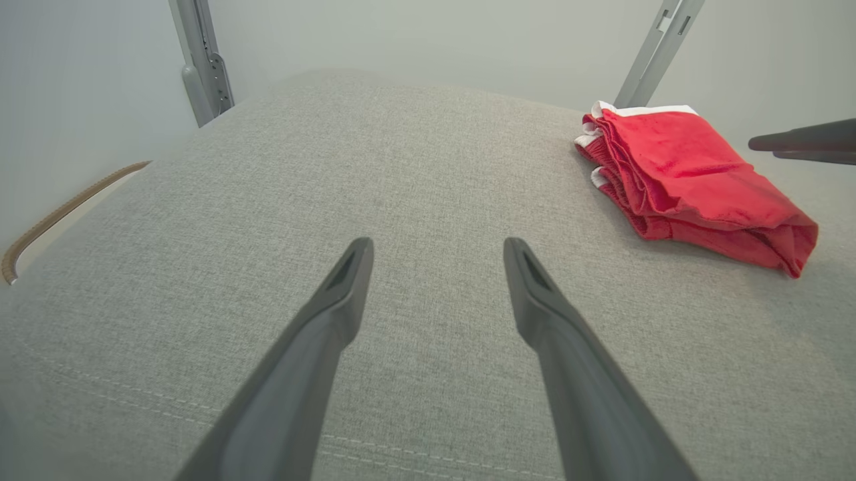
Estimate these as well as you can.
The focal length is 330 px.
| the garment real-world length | 0.20 metres |
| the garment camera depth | 0.26 metres |
